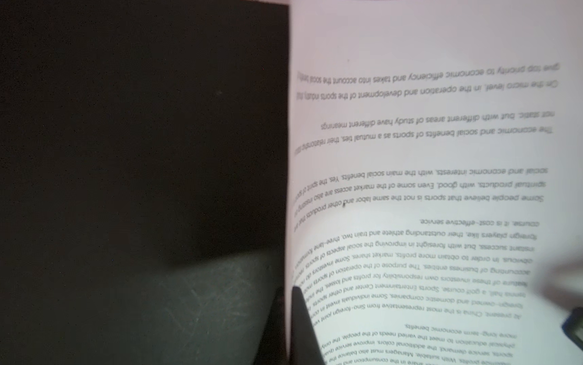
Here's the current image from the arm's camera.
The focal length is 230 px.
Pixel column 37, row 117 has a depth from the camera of 8.3 centimeters.
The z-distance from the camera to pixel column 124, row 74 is 8.7 centimeters.
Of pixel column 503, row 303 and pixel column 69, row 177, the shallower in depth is pixel column 69, row 177.
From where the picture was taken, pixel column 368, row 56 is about 10.5 centimeters away.
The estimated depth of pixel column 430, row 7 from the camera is 10.3 centimeters.
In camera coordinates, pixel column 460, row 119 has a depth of 11.1 centimeters.
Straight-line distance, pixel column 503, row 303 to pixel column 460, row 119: 10.2 centimeters.
